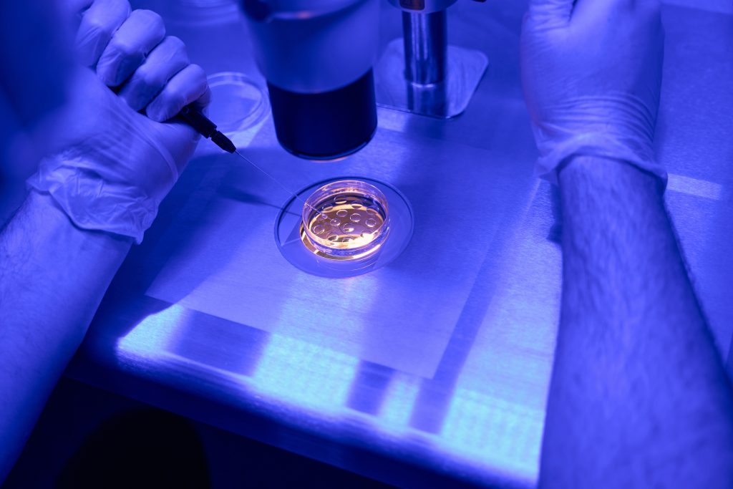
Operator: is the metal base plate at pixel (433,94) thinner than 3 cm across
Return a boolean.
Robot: false
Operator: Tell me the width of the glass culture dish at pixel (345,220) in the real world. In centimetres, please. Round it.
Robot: 6 cm
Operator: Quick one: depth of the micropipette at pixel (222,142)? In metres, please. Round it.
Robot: 0.66 m
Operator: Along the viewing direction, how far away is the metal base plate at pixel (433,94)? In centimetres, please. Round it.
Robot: 73 cm
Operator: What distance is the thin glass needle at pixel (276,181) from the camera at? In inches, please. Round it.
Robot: 27 in
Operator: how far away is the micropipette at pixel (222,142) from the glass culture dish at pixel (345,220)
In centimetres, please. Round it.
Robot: 10 cm
